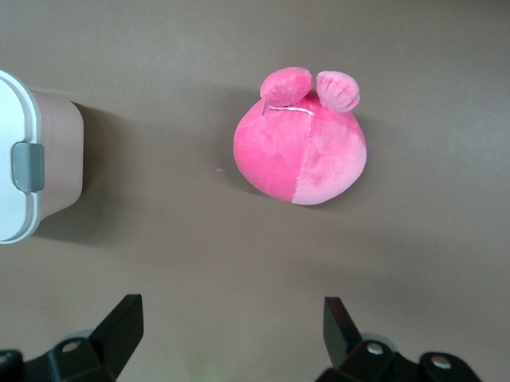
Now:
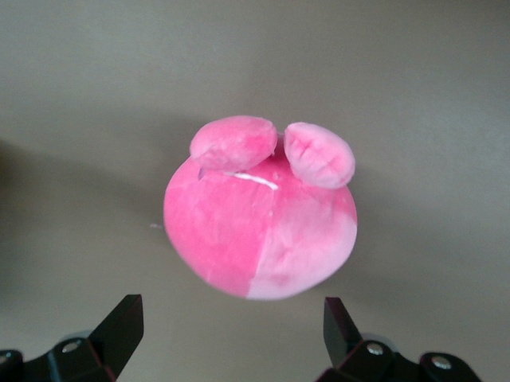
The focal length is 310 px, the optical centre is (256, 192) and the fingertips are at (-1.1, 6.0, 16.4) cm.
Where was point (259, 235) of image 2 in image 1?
[303, 143]
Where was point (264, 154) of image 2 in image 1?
[305, 89]
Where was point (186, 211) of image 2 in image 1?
[253, 138]
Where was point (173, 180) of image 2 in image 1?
[241, 124]
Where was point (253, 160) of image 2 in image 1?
[299, 92]
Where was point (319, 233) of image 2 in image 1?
[340, 146]
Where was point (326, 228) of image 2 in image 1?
[344, 142]
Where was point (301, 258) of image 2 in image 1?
[329, 163]
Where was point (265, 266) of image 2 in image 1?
[307, 166]
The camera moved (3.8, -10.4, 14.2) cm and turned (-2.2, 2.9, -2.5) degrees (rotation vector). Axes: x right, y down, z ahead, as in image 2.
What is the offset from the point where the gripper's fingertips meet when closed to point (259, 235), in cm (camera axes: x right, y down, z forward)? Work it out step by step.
Match in image 1: (303, 143)
Lens distortion: small
Corrected for the turn = (303, 143) rotated by (2.2, -2.9, 2.5) degrees = (290, 133)
Disparity in y = 133 − 235 = -102 px
Pixels from centre = 133 − 192 = -59 px
Depth = (focal length × move down − pixels from centre × move ahead) ÷ disparity = (310 × (-10.4) − (-59) × 14.2) ÷ (-102) = (-3224 − (-837.8)) ÷ (-102) = -2386.2 ÷ (-102) = 23.4 cm
Right of the camera = (x − centre x) × depth ÷ focal length = (259 − 256) × 23.4 ÷ 310 = 0.2 cm
Down from the camera = (y − centre y) × depth ÷ focal length = (235 − 192) × 23.4 ÷ 310 = 3.2 cm
Offset = (right, down, depth) − fingertips = (0.2, 3.2, 23.4) − (-1.1, 6.0, 16.4) = (1.3, -2.8, 7.0) cm
Between the fingers? no
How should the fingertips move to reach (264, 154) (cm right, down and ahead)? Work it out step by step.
Match in image 1: (305, 89)
Lens distortion: small
Corrected for the turn = (305, 89) rotated by (2.2, -2.9, 2.5) degrees = (294, 78)
Disparity in y = 78 − 154 = -76 px
Pixels from centre = 78 − 192 = -114 px
Depth = (focal length × move down − pixels from centre × move ahead) ÷ disparity = (310 × (-10.4) − (-114) × 14.2) ÷ (-76) = (-3224 − (-1618.8)) ÷ (-76) = -1605.2 ÷ (-76) = 21.1 cm
Right of the camera = (x − centre x) × depth ÷ focal length = (264 − 256) × 21.1 ÷ 310 = 0.5 cm
Down from the camera = (y − centre y) × depth ÷ focal length = (154 − 192) × 21.1 ÷ 310 = -2.6 cm
Offset = (right, down, depth) − fingertips = (0.5, -2.6, 21.1) − (-1.1, 6.0, 16.4) = (1.6, -8.6, 4.7) cm
Between the fingers? no
